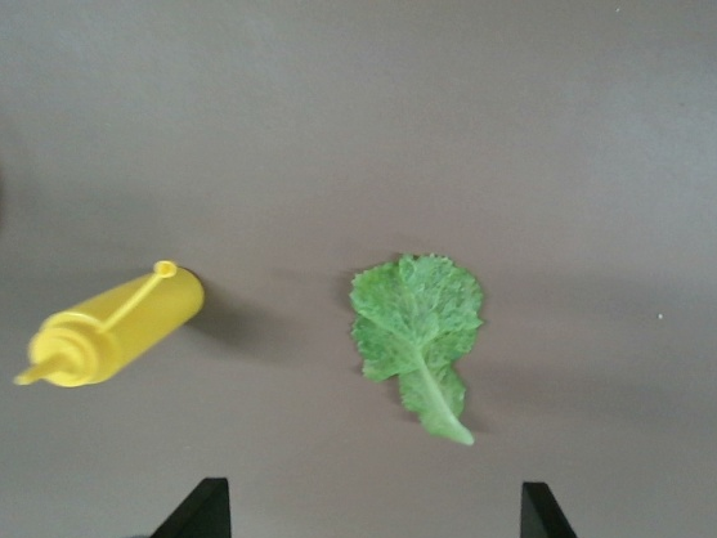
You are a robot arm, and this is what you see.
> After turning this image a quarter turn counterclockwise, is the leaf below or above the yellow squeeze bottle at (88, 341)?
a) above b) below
a)
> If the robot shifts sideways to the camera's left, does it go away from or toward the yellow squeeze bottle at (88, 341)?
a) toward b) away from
a)
